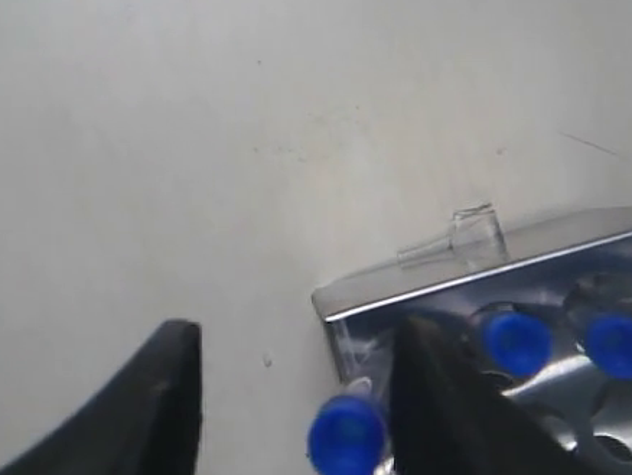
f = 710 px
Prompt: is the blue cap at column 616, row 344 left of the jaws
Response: no

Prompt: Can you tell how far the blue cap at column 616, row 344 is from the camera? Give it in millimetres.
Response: 147 mm

